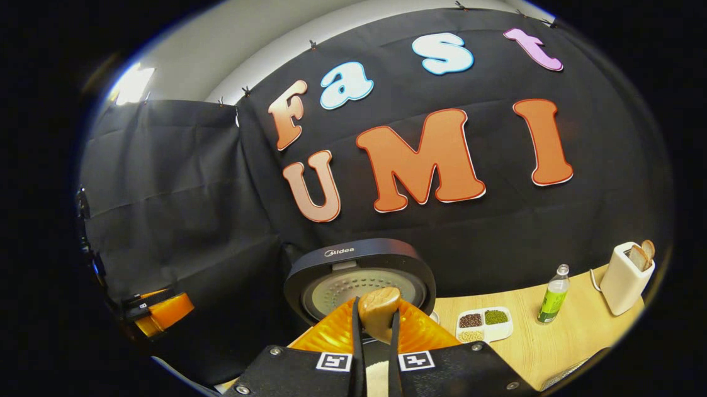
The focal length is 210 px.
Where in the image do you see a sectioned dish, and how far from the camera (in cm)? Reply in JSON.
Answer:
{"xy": [484, 324], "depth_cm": 33.3}

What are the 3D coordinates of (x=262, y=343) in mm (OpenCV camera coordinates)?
(-609, 1001, 836)

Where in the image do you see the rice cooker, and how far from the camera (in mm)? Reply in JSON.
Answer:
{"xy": [359, 279], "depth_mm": 239}

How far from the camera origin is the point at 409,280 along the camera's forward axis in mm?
240

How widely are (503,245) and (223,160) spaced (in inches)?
53.32

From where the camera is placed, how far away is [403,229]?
63.6 cm

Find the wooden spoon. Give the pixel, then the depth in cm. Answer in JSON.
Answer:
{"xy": [379, 311], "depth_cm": 10.5}

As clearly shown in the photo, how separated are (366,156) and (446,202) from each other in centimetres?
30.6

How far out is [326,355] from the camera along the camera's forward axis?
60mm

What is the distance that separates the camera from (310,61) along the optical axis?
27.45 inches

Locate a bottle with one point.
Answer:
(552, 295)

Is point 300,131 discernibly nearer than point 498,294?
No

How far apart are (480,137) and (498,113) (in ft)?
0.356

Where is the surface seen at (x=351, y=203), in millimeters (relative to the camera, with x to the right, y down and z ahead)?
(-7, 20, 719)

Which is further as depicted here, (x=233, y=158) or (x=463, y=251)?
(x=233, y=158)

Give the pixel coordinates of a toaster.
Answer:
[625,277]

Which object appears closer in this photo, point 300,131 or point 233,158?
point 300,131

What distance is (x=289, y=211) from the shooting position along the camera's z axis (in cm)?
88.2

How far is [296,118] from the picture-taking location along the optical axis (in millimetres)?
773

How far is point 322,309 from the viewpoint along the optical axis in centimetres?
27.3

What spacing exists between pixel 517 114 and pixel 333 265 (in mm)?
627

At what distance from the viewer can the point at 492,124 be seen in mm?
431
